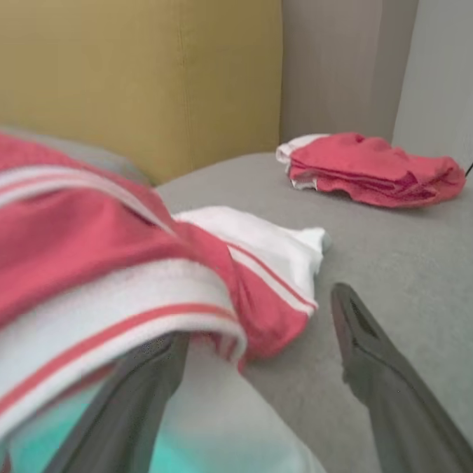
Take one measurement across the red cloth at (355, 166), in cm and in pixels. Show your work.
Real size ≈ 18.1 cm
Edges: (295, 151), (460, 192)
Size in the image = sqrt((460 - 295)^2 + (192 - 151)^2) = 170 px
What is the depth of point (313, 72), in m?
0.71
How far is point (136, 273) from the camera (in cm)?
9.4
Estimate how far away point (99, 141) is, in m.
0.70
